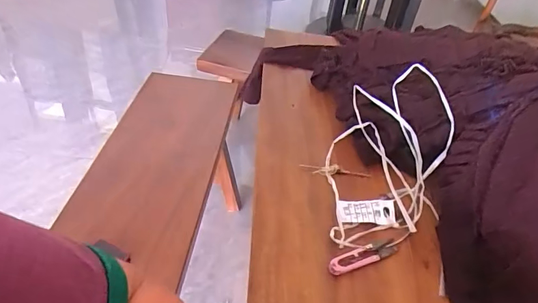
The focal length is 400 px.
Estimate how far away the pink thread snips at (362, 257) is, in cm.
47.5
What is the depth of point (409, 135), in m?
0.471
